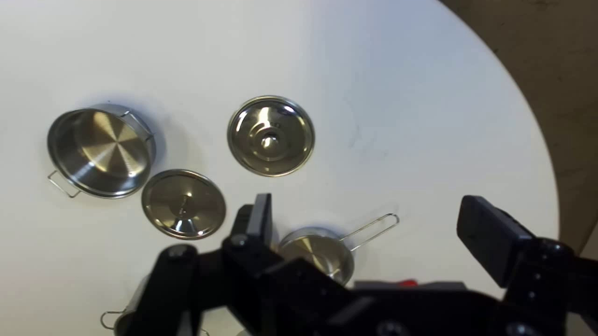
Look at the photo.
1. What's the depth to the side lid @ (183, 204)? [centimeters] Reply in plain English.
Looking through the camera, the side lid @ (183, 204) is about 40.1cm away.
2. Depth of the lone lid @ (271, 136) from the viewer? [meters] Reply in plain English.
The lone lid @ (271, 136) sits 0.358m from the camera.
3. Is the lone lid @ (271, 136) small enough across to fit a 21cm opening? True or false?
true
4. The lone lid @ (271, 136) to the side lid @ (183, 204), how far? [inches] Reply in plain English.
From the lone lid @ (271, 136) to the side lid @ (183, 204) it is 5.4in.
